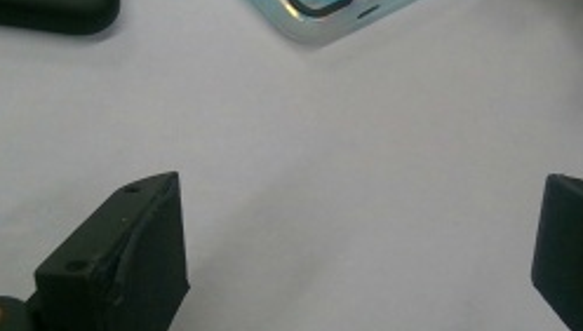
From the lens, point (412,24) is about 24 centimetres away.
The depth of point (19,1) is 15 centimetres.
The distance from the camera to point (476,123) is 22 centimetres.
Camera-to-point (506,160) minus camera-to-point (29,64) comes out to 6 centimetres.
